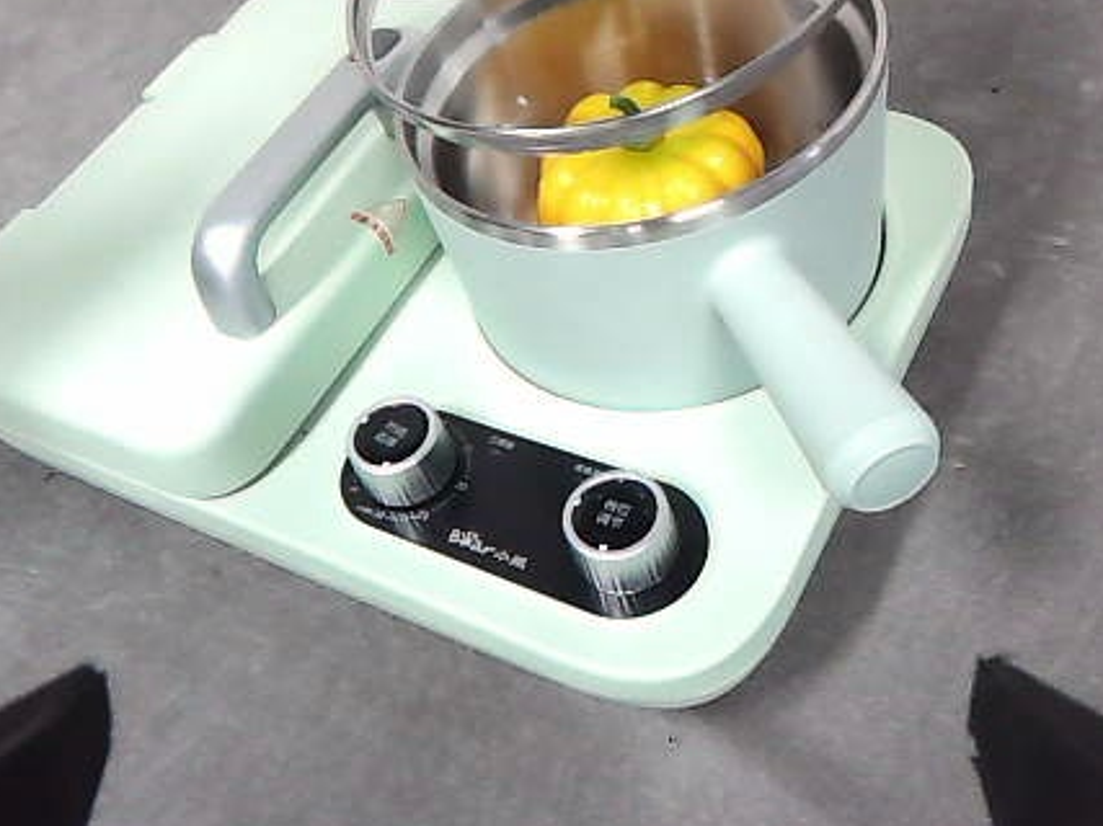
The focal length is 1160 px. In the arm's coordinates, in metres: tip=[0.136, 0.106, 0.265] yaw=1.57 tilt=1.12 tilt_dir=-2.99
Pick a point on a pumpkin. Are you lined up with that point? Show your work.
Pumpkin: pixel (649, 158)
Where the gripper would land if lowered vertically: below the image
Offset right in the image ≈ -0.001 m
Offset up in the image ≈ 0.268 m
Image right, in the arm's axes = (cos(yaw), sin(yaw)) = (cos(1.57), sin(1.57)) = (0.001, 1.000)
Image up, in the arm's axes = (-sin(yaw), cos(yaw)) = (-1.000, 0.001)
Move = offset right × image right + offset up × image up = -0.001 × (0.001, 1.000) + 0.268 × (-1.000, 0.001) = (-0.268, -0.001) m
Goal = tip + move = (0.136, 0.106) + (-0.268, -0.001) = (-0.132, 0.105) m
Distance to move = √((-0.268)² + (-0.001)²) = 0.268 m
Lined up (within 0.02 m)? 0.268 ≥ 0.02, so no
